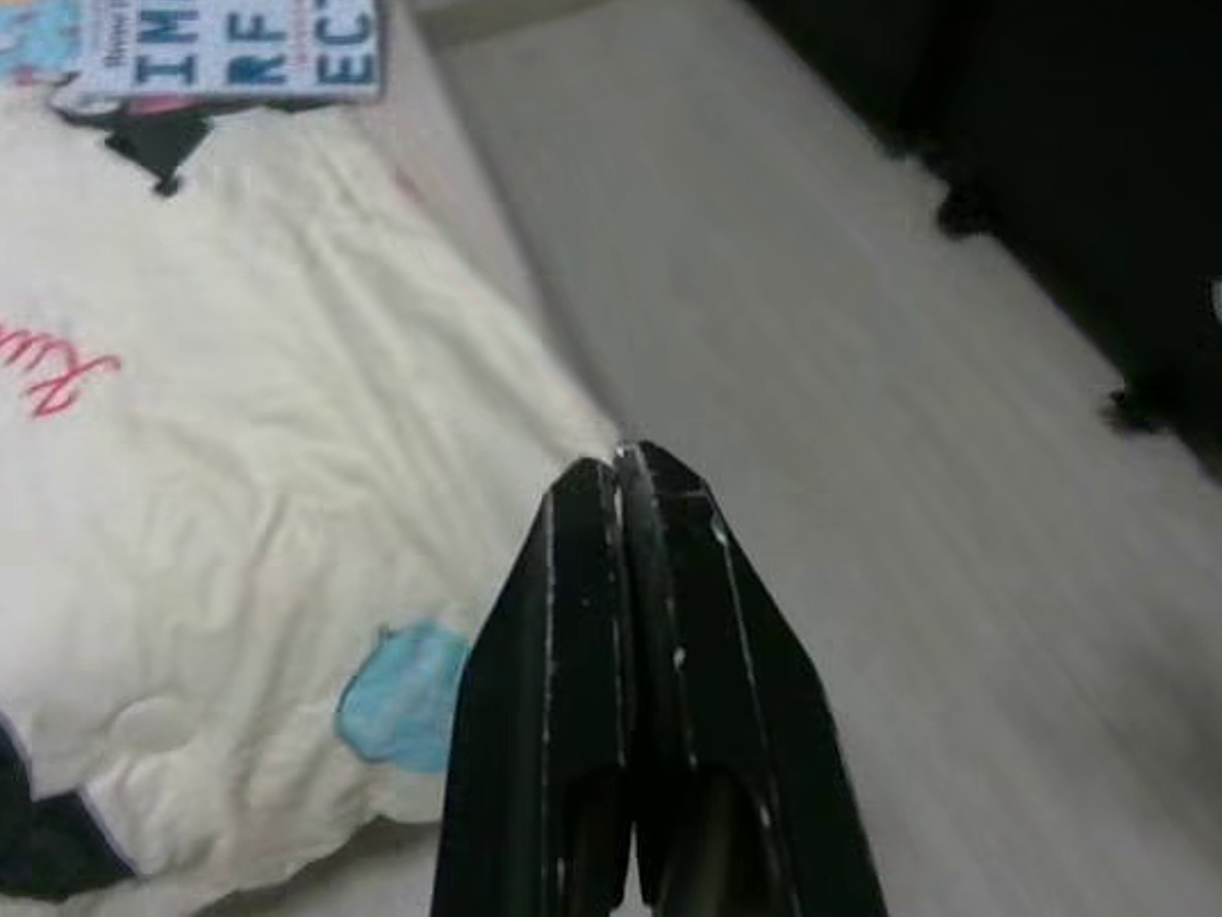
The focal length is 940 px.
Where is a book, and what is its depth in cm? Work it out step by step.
Location: (201, 10)
Endpoints: (85, 6), (376, 6)
Apparent size = 376 - 85 = 291 px
Real size ≈ 19.9 cm
Distance = focal length · real size / apparent size = 940 · 19.9 / 291 = 64.3 cm
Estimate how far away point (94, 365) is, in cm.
48.3
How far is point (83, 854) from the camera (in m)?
0.45
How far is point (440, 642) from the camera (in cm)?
44.8
